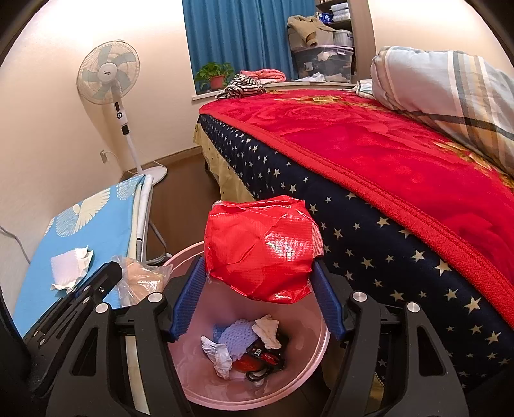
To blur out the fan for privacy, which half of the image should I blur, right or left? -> Left.
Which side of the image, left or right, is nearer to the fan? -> Left.
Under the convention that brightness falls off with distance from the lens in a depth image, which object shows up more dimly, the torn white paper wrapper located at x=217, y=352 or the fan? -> The fan.
